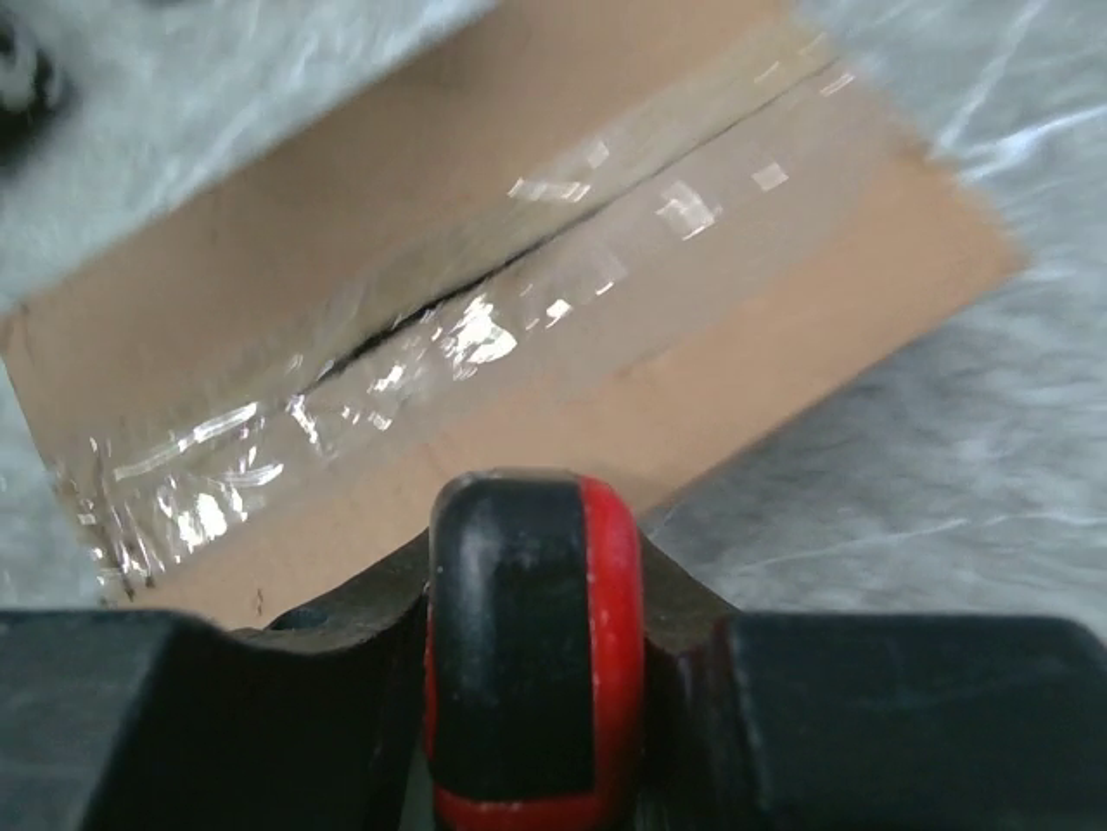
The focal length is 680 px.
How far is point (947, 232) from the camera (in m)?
0.187
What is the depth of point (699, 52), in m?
0.206
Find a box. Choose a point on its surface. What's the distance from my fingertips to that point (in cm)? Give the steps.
Where the fingertips would meet: at (541, 496), depth ≈ 14.9 cm
Box: at (601, 241), depth ≈ 19.8 cm
Forward = object depth − fingertip depth = 19.8 − 14.9 = 4.9 cm
Right of the fingertips ≈ 1.5 cm
Down from the fingertips ≈ -6.8 cm
Total distance = √(forward² + right² + down²) = √(4.9² + 1.5² + (-6.8)²) = 8.5 cm
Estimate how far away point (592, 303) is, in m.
0.195
